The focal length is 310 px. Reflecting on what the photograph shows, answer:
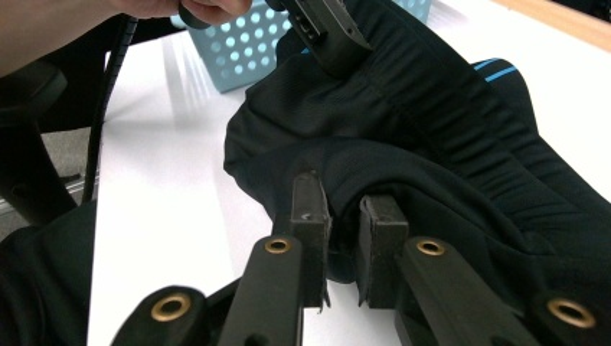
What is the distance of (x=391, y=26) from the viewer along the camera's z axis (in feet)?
0.414

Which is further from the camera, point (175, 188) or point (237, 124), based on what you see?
point (175, 188)

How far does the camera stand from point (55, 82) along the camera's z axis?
12.99 inches

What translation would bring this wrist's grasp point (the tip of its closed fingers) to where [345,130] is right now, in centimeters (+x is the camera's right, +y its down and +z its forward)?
(0.7, -2.4, 1.5)

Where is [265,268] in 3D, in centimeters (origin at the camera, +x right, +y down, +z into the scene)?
(-0.8, 1.9, 6.2)

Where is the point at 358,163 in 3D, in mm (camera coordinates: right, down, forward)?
(16, -3, 98)

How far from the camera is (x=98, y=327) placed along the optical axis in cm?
19.8

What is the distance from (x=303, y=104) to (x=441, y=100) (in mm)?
62

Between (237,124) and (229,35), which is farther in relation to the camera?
(229,35)

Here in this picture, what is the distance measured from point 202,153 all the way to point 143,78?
178mm

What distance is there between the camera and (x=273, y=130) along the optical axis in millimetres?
161

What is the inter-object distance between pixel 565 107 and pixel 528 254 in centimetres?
24.2

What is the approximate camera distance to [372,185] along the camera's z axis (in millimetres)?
90

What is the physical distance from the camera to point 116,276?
220mm

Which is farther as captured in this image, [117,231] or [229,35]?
[229,35]

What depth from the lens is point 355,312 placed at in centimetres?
18.5

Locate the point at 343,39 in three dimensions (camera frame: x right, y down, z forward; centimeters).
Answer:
(1.6, -5.6, 13.3)

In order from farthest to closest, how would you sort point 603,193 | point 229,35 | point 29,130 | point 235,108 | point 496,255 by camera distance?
point 29,130 → point 235,108 → point 229,35 → point 603,193 → point 496,255

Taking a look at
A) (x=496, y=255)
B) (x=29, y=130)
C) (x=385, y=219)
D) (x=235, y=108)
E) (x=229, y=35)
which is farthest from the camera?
(x=29, y=130)

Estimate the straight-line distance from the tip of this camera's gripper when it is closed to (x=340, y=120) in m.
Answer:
0.032

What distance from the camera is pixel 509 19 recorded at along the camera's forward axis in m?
0.376

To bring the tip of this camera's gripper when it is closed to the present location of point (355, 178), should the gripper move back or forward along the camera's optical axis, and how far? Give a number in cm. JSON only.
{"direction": "back", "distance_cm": 1.9}

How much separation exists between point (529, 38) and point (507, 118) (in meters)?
0.303

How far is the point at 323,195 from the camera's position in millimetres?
90

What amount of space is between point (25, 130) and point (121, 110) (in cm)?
12.3

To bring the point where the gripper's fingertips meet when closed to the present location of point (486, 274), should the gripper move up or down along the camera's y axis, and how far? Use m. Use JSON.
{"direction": "down", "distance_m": 0.026}

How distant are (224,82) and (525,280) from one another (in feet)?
1.034
